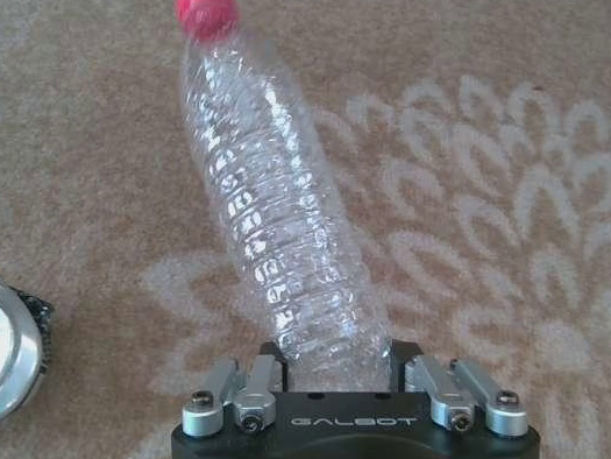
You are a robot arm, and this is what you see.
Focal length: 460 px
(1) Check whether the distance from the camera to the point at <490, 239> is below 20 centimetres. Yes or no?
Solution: no
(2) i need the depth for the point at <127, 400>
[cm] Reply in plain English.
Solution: In this image, the depth of the point at <127, 400> is roughly 21.7 centimetres.
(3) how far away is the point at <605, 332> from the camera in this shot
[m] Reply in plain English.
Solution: Measured from the camera, the point at <605, 332> is 0.251 metres away.
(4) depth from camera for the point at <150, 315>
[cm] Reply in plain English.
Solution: From the lens, the point at <150, 315> is about 23.9 centimetres away.
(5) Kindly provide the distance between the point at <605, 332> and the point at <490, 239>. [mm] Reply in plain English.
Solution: A string stretched from the point at <605, 332> to the point at <490, 239> would measure 82 millimetres.
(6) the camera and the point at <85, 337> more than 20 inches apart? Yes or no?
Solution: no
